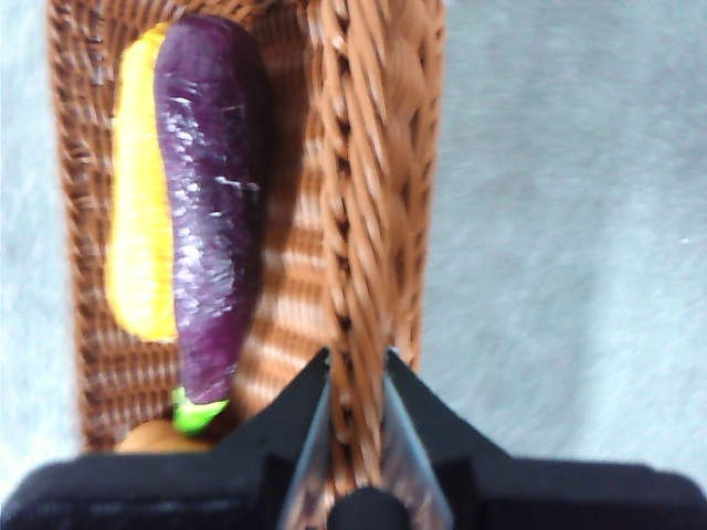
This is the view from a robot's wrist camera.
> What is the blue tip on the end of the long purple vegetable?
The tip is green, not blue.
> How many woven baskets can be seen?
One
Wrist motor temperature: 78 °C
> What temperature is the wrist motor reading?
78 °C
> So how far away from us is the eggplant at (x=210, y=210) in this picture?
168mm
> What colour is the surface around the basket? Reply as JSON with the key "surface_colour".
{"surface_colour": "grey"}
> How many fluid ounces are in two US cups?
16 fluid ounces
